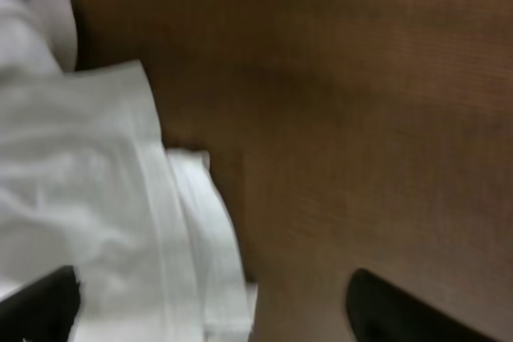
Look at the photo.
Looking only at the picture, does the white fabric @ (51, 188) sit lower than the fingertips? no
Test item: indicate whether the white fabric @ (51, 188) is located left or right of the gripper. left
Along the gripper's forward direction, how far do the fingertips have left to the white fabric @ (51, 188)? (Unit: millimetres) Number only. 103
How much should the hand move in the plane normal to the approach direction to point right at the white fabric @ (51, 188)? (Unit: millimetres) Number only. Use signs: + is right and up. (-105, -22)
